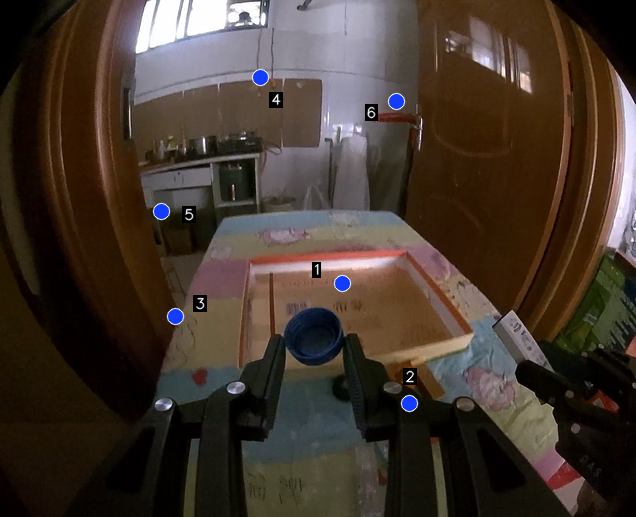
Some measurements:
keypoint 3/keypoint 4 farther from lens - keypoint 4
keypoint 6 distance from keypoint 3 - 2470 mm
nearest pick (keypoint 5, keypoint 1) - keypoint 1
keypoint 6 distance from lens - 1781 mm
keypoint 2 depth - 69 mm
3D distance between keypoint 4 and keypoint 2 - 2319 mm
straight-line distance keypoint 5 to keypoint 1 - 1835 mm
